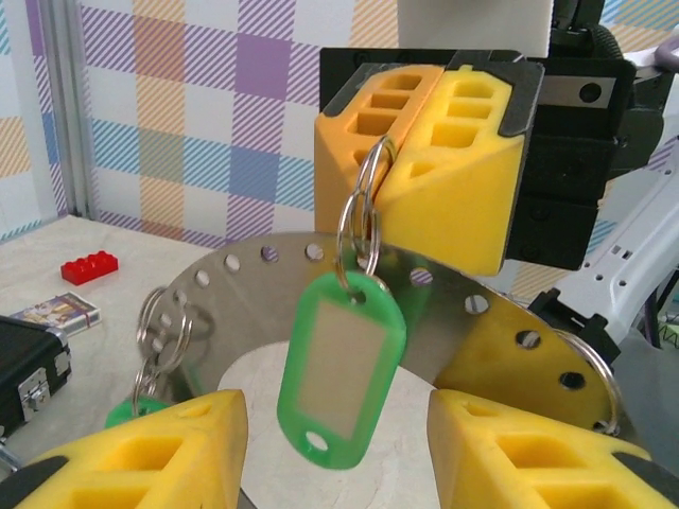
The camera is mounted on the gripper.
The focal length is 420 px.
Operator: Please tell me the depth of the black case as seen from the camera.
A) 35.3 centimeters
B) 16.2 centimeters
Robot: A) 35.3 centimeters
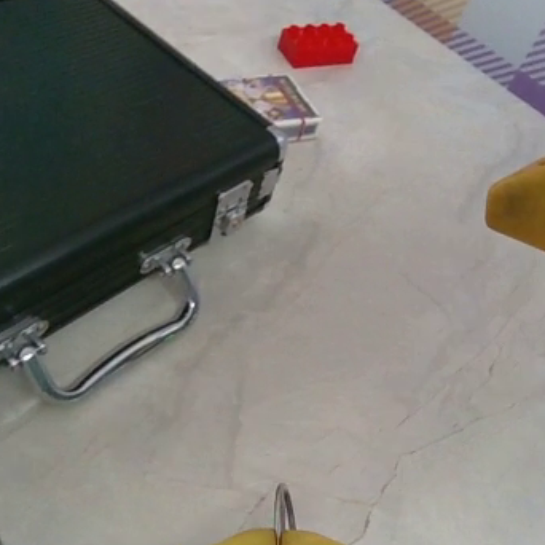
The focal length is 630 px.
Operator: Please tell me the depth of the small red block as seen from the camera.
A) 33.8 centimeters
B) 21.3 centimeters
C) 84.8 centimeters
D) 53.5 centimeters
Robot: D) 53.5 centimeters
